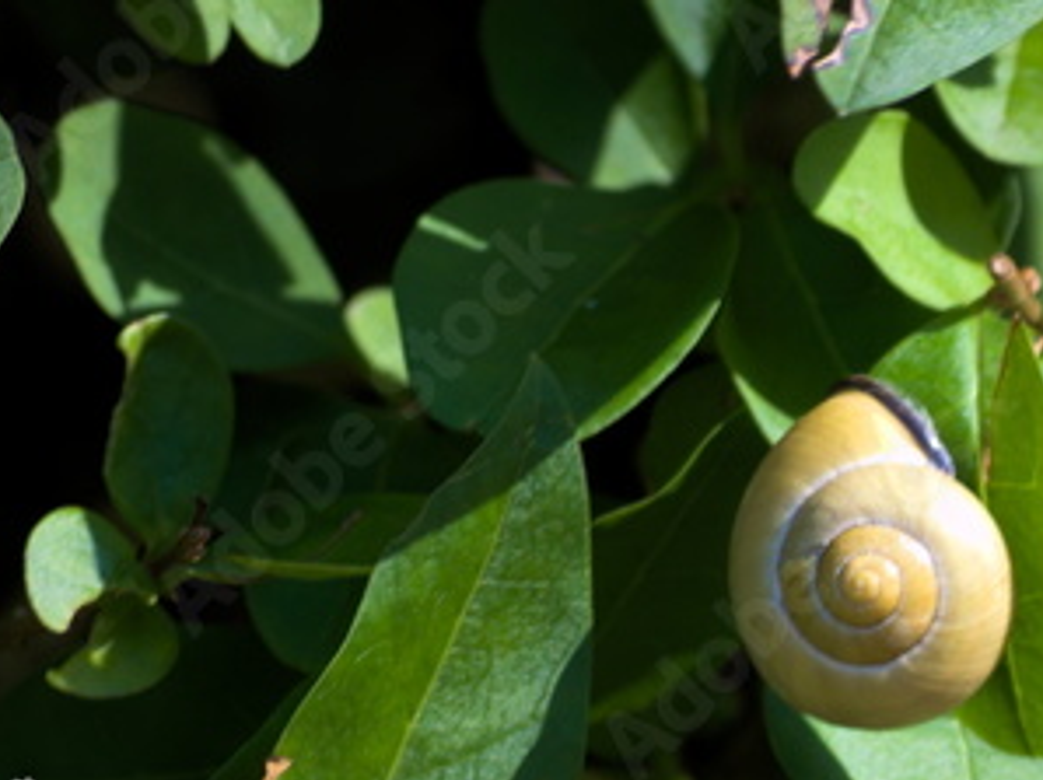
From the snail shell near (869,568) to the spot at (260,683) it is 2 in.
Seen from the camera, the snail shell near (869,568) lies at a depth of 8 in.
The camera sees the green leaf near (418,771) at a depth of 8 in.
Comparing the spot at (260,683) and the spot at (68,57), the smaller distance from the camera belongs to the spot at (260,683).
The spot at (649,585) has a depth from the camera of 9 in.
